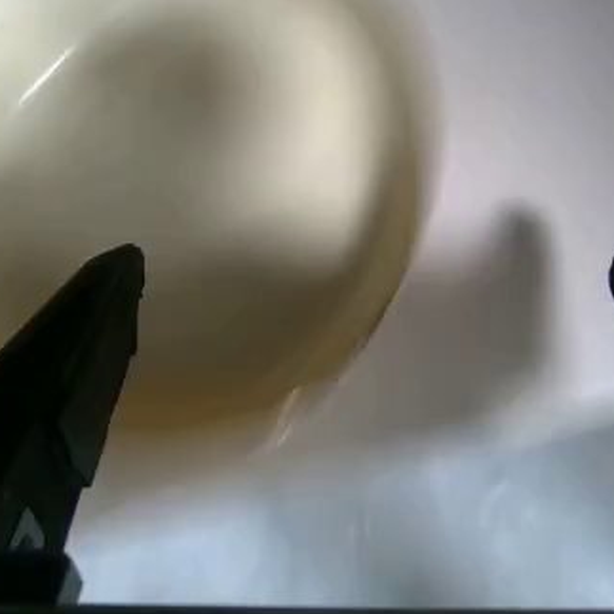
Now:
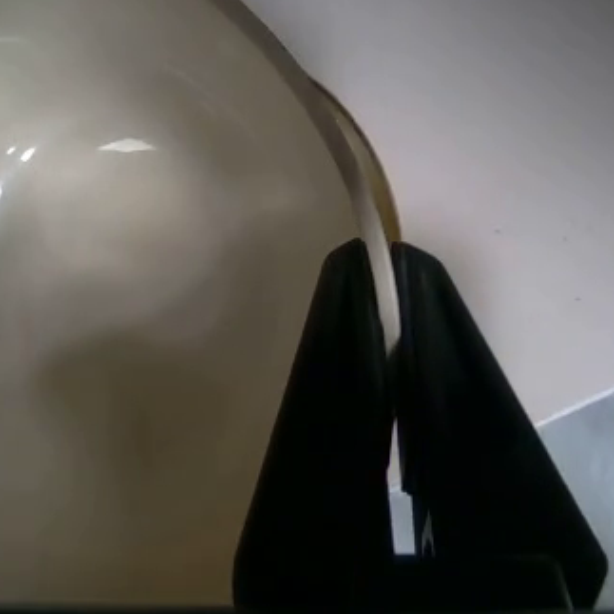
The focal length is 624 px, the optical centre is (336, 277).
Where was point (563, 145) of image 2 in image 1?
[583, 133]
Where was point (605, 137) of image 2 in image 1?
out of view
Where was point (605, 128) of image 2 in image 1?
out of view
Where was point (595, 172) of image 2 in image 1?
[609, 168]
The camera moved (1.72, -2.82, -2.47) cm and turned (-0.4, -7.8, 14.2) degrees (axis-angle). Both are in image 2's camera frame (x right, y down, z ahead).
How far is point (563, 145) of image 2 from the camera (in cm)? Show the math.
Match in image 1: (583, 133)
Lens distortion: small
Corrected for the turn = (583, 133) rotated by (0.4, 7.8, -14.2) degrees = (640, 49)
Disparity in y = 49 − 145 = -96 px
Pixels from centre = 49 − 277 = -228 px
Depth = (focal length × move down − pixels from centre × move ahead) ÷ disparity = (624 × (-2.82) − (-228) × (-2.47)) ÷ (-96) = (-1759.68 − 563.16) ÷ (-96) = -2322.84 ÷ (-96) = 24.2 cm
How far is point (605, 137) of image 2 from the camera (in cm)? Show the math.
Match in image 1: out of view, so can't triangulate
Depth by eye ≈ 23.3 cm
